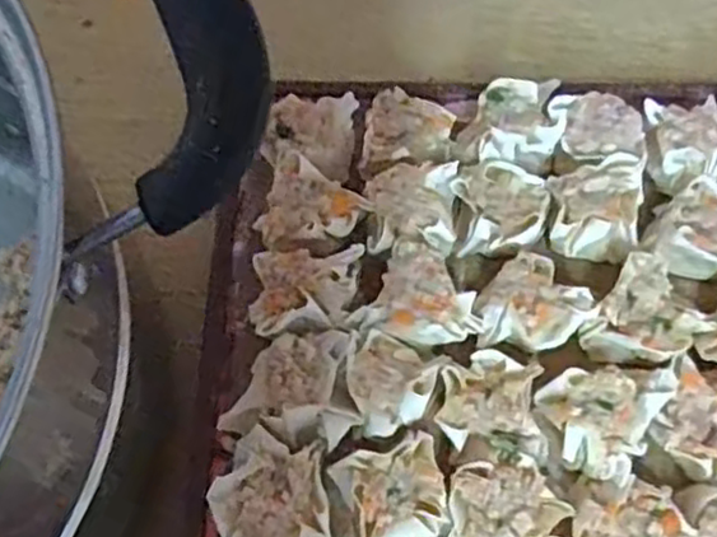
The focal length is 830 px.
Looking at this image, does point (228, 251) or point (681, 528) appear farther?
point (228, 251)

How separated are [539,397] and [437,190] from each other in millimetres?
82

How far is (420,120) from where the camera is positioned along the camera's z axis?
0.314 m

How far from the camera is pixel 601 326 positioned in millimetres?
282

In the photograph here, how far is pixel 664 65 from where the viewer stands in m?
0.358

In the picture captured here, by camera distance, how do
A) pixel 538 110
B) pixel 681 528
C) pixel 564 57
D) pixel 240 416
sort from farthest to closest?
pixel 564 57
pixel 538 110
pixel 240 416
pixel 681 528

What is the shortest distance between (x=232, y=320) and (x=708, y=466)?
6.62 inches

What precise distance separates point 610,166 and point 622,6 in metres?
0.110

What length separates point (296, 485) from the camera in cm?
25.9

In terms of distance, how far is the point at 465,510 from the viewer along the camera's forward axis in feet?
0.845

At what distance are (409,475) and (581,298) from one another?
0.083 m

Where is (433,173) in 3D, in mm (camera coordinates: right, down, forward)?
(27, -34, 300)

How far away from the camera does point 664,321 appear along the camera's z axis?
0.276 m

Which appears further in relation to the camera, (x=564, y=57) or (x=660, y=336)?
(x=564, y=57)

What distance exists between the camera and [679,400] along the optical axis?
0.266m

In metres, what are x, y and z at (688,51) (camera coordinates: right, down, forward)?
(0.141, -0.092, 0.361)

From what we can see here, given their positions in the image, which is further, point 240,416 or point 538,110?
point 538,110

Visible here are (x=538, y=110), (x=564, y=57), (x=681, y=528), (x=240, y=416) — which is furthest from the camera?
(x=564, y=57)

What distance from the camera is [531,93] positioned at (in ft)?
1.025

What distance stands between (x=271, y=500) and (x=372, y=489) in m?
0.032

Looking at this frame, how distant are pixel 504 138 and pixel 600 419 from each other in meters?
0.106

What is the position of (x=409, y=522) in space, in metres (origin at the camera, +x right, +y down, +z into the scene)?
(0.016, 0.078, 0.254)

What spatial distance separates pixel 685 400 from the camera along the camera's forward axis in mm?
266
